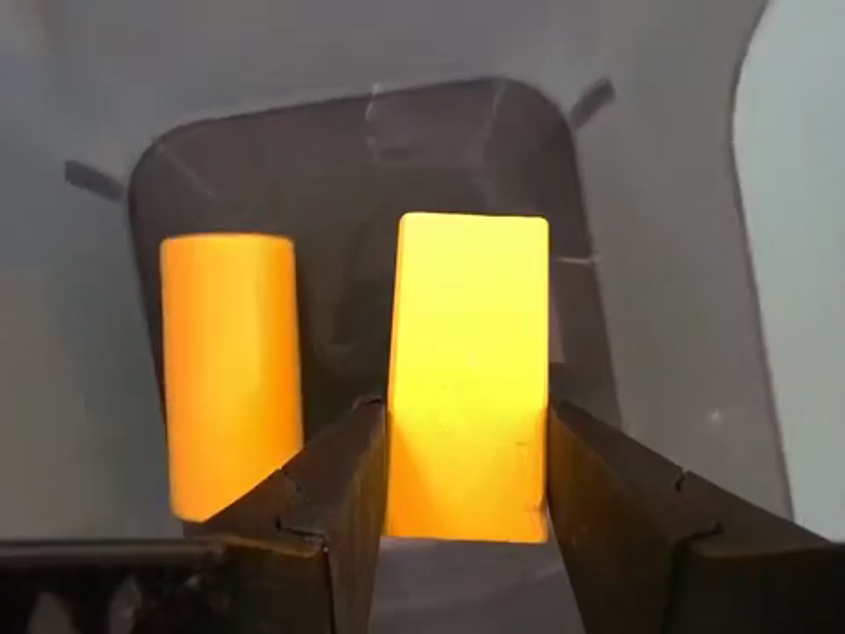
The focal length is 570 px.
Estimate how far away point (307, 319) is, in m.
0.151
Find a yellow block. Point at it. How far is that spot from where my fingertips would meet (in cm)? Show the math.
Where the fingertips would meet: pixel (466, 422), depth ≈ 11.0 cm
Yellow block: pixel (469, 363), depth ≈ 10.1 cm
Ahead = object depth − fingertip depth = 10.1 − 11.0 = -0.9 cm
Right of the fingertips ≈ 0.0 cm
Down from the fingertips ≈ -1.2 cm
Straight-line distance = √(ahead² + right² + down²) = √((-0.9)² + 0.0² + (-1.2)²) = 1.5 cm
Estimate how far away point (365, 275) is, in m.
0.152
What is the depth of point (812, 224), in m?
0.161
